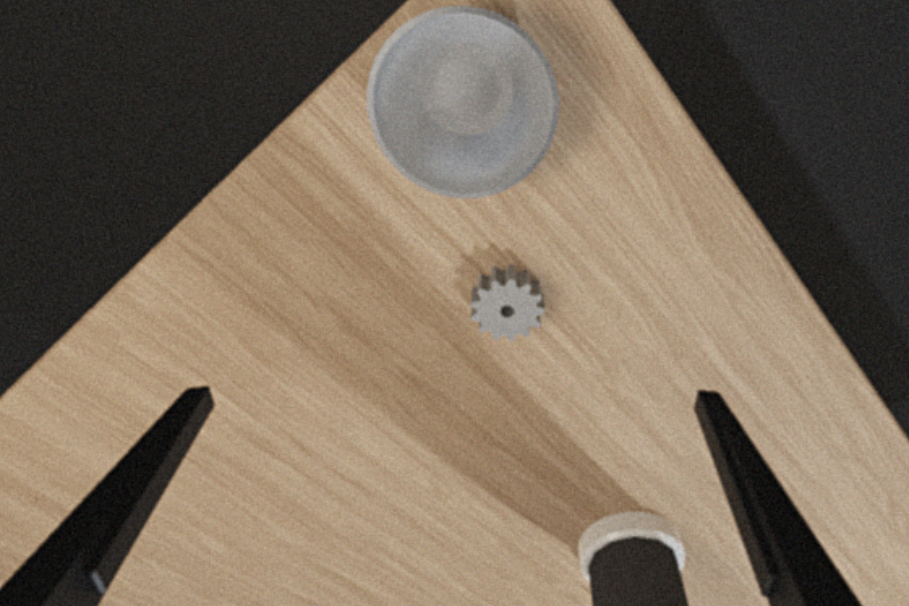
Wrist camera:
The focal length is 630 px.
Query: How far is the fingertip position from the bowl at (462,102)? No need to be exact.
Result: 252 millimeters
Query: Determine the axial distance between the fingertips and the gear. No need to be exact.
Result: 239 millimeters
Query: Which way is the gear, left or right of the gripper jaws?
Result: Right
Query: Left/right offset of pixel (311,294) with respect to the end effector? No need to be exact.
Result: 119 millimeters left
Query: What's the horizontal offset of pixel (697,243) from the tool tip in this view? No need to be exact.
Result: 129 millimeters right
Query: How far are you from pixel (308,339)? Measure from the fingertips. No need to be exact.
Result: 335 millimeters
